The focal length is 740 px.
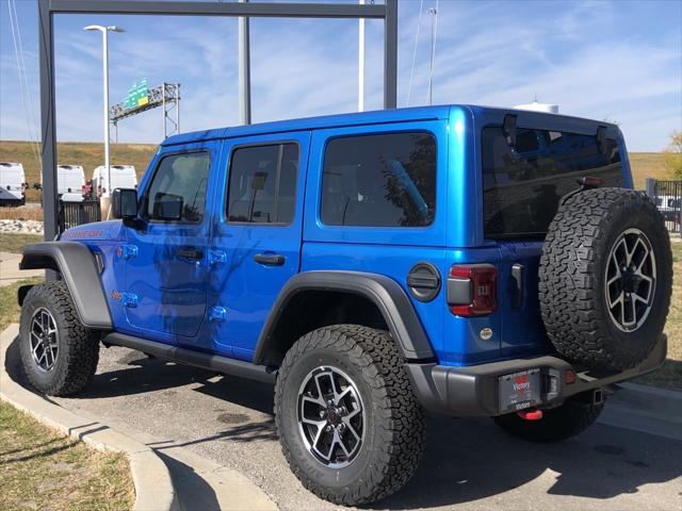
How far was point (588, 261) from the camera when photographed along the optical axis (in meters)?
3.36

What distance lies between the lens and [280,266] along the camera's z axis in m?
4.19

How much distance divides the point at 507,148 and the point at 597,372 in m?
1.22

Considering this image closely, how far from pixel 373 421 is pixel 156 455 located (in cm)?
131

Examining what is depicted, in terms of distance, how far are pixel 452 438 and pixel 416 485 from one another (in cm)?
96

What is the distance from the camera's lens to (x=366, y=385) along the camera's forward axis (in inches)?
141

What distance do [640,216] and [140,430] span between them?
11.4ft

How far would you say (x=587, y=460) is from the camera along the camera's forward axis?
4598 millimetres

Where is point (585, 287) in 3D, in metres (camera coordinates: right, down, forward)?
(1.11, 0.15, 3.35)

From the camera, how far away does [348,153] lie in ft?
13.3

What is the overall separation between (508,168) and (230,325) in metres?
1.92

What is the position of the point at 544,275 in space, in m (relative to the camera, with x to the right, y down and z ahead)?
(0.95, 0.09, 3.47)

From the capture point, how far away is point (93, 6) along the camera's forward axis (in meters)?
7.62

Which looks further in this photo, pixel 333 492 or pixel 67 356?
pixel 67 356

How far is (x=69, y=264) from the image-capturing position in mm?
5602

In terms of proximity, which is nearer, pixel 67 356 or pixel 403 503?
pixel 403 503

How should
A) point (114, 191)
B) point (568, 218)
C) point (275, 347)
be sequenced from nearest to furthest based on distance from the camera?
point (568, 218)
point (275, 347)
point (114, 191)

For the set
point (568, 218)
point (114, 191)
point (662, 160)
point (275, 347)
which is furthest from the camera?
point (662, 160)

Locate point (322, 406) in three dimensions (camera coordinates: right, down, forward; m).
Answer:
(-0.10, 0.79, 3.87)

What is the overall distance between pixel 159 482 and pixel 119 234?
237 centimetres

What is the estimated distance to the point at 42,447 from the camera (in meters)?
4.28

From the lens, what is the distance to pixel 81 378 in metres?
5.61

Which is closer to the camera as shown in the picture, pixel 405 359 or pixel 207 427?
pixel 405 359
